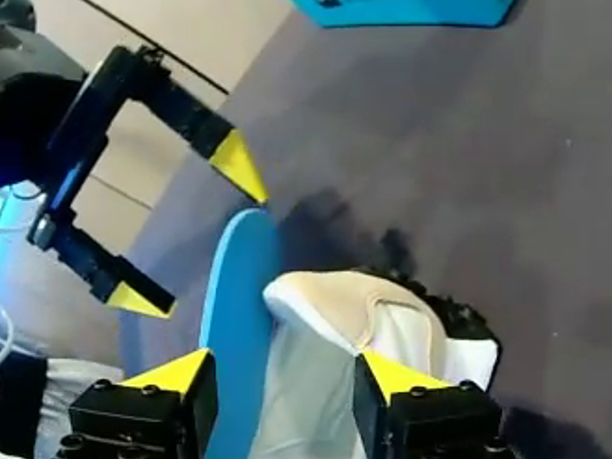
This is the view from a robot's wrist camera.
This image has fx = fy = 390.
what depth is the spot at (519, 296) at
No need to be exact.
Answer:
About 8 inches.
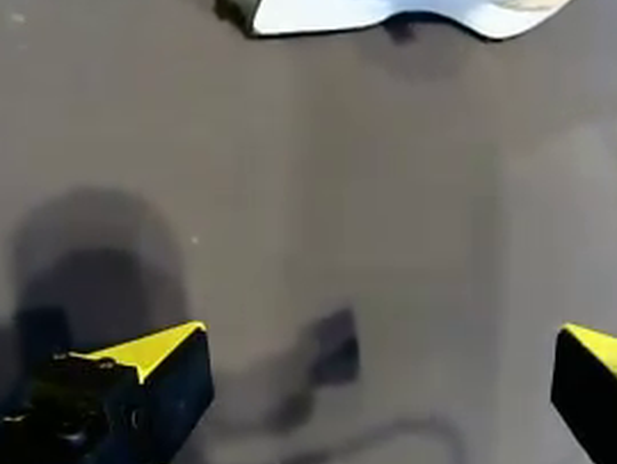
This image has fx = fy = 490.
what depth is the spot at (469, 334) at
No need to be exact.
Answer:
About 9 inches.
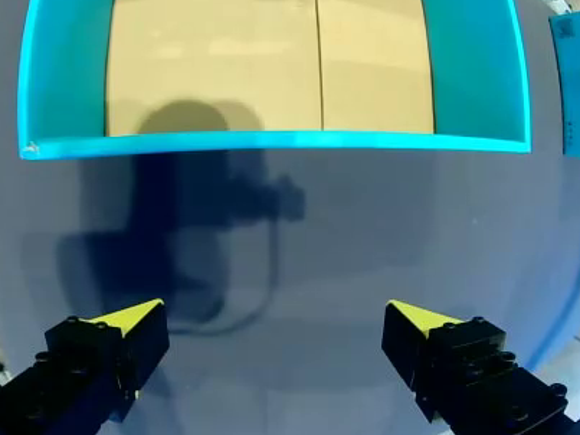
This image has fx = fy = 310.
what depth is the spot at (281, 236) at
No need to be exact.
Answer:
About 12 inches.
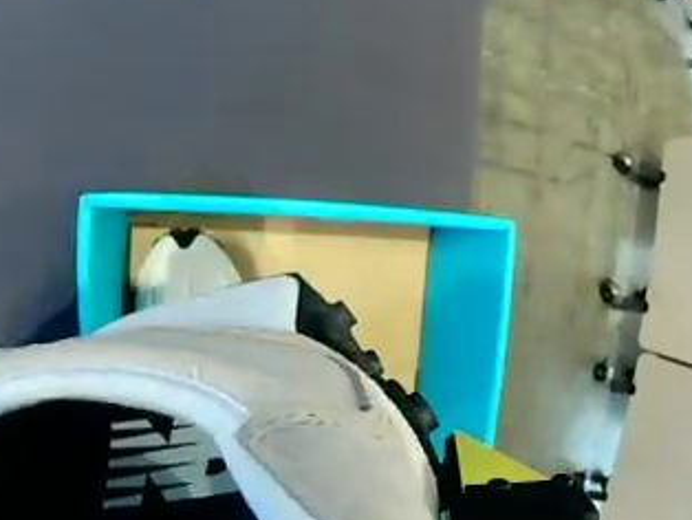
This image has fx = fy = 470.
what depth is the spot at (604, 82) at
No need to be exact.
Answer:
About 57 inches.
